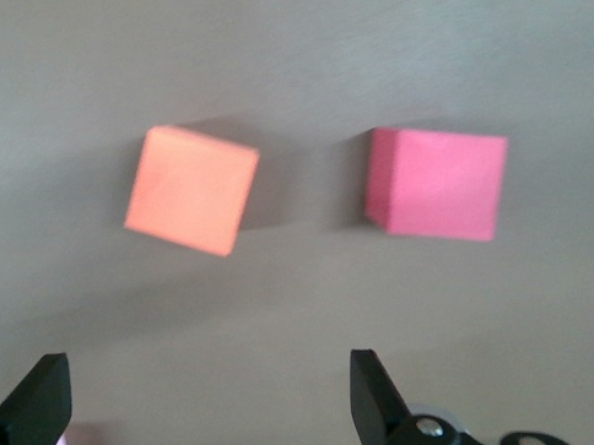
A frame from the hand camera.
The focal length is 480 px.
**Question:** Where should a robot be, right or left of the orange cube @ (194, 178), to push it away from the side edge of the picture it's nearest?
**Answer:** left

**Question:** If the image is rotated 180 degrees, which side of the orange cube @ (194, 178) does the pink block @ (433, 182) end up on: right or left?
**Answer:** left

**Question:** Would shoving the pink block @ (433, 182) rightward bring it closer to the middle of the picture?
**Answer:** no

